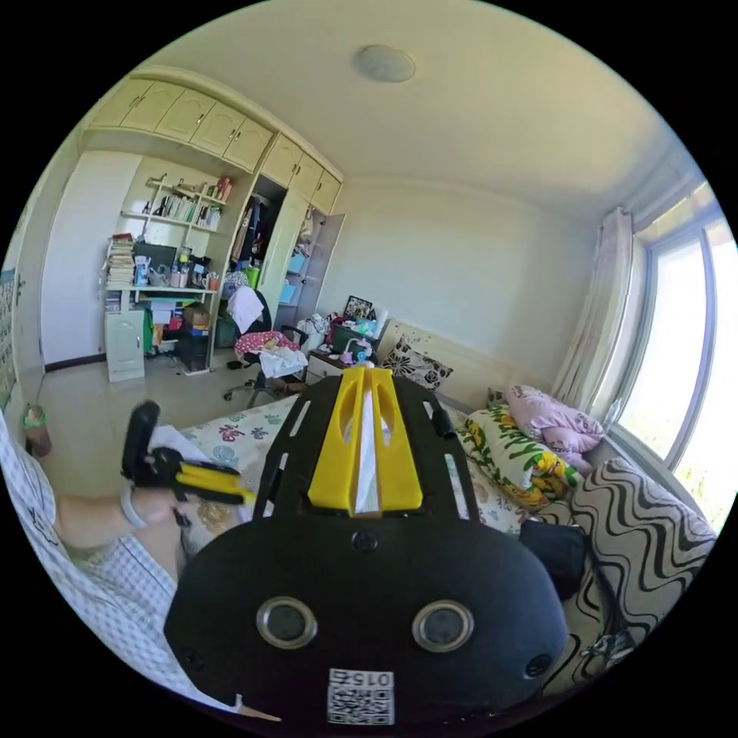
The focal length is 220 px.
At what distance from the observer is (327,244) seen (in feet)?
8.069

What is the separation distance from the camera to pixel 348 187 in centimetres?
223.0

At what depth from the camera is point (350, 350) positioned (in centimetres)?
208.2

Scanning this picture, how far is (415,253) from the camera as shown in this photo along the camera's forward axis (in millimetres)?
2035

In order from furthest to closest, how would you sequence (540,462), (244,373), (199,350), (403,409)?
(244,373) → (199,350) → (540,462) → (403,409)

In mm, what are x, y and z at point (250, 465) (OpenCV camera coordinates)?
(-431, 323, 667)

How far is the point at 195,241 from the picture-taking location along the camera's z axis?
1.560 m

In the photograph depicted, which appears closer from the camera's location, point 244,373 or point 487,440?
point 487,440

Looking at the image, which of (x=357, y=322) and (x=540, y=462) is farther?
(x=357, y=322)

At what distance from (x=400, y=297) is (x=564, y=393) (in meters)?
1.775

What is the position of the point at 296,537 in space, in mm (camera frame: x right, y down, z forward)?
(-19, 41, 44)

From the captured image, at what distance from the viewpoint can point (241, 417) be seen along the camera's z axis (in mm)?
879

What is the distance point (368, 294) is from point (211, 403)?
190.2cm

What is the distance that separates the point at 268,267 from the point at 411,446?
2540mm

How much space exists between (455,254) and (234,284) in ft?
7.206

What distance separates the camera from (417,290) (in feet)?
6.853

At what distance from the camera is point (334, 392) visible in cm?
9.9

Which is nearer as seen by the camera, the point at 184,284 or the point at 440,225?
the point at 184,284

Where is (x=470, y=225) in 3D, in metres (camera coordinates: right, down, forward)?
(1.007, -1.506, 1.749)

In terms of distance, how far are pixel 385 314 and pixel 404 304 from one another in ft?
0.754

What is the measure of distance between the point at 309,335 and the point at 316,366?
1.066 ft

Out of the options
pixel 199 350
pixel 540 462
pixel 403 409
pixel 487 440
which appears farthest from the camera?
pixel 199 350

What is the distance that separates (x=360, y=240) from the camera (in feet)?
7.453
